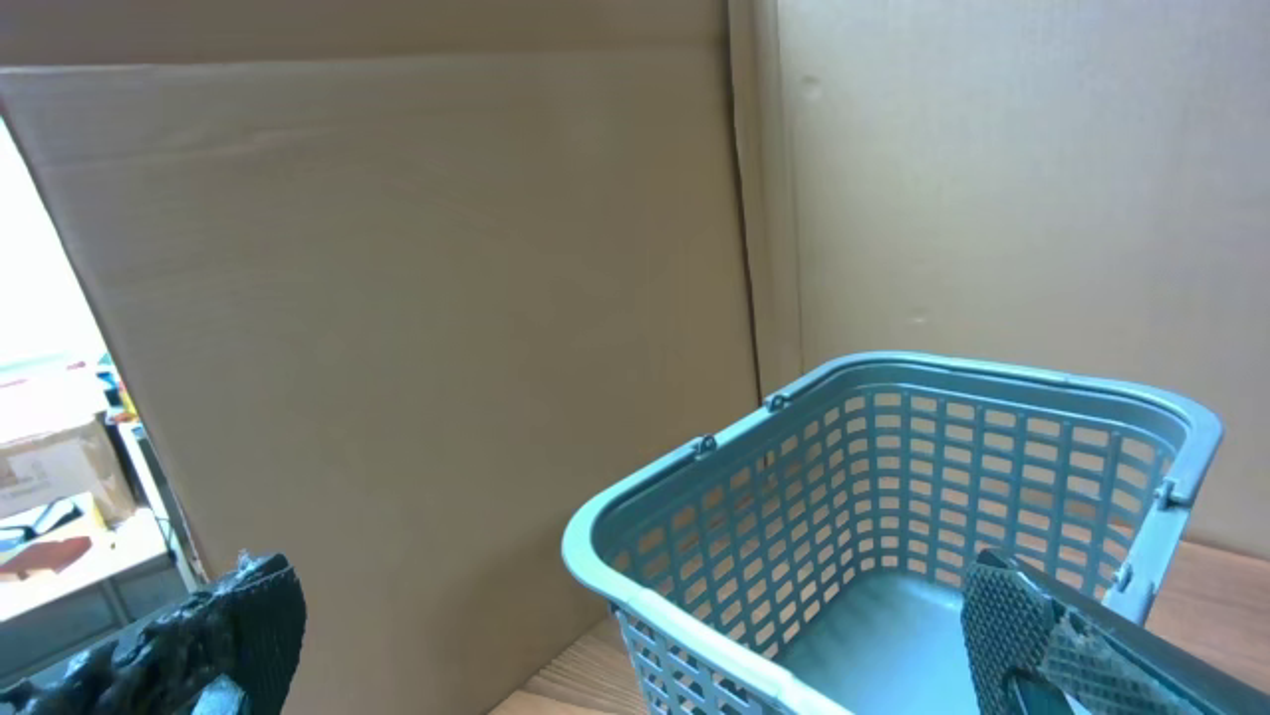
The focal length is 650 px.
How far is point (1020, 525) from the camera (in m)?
0.592
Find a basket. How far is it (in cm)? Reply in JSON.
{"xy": [774, 553], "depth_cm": 63.0}
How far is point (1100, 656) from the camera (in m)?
0.067
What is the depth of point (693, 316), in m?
0.832
